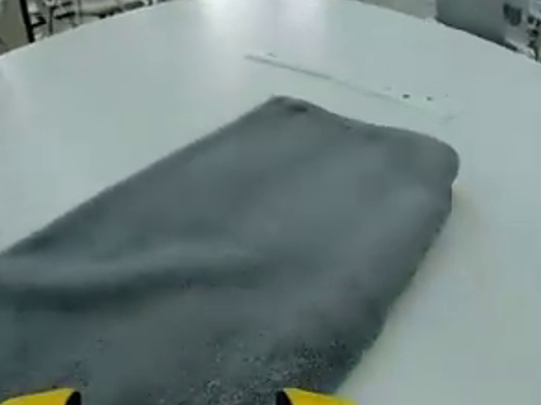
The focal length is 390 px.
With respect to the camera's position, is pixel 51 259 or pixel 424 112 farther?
pixel 424 112

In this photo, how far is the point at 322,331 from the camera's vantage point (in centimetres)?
18.3

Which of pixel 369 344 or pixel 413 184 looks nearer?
pixel 369 344

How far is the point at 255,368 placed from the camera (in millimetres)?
165

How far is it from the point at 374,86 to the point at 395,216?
27.6cm

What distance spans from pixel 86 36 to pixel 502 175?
72.1 centimetres

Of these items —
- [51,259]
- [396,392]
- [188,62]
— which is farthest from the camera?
[188,62]

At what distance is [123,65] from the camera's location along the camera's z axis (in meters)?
0.50

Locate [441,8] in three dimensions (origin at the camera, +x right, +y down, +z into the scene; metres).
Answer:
(1.054, -1.091, 1.920)

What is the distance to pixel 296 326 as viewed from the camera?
184mm

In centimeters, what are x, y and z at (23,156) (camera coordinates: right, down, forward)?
(-22.9, -4.6, 31.5)

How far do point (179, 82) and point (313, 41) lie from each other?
0.887 feet

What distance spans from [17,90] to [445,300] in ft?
1.82

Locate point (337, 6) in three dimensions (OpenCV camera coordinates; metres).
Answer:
(0.193, -0.485, 0.895)

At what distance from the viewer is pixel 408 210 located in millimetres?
254

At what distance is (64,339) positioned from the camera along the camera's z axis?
164 millimetres

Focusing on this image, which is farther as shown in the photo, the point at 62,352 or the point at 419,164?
the point at 419,164

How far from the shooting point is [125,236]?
0.23 m

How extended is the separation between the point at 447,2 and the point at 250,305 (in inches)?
92.47

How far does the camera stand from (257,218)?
0.25 metres

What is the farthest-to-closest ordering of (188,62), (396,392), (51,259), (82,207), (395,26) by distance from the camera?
(395,26)
(188,62)
(82,207)
(51,259)
(396,392)

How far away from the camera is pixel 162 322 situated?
0.590 feet

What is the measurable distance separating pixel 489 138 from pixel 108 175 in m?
0.40
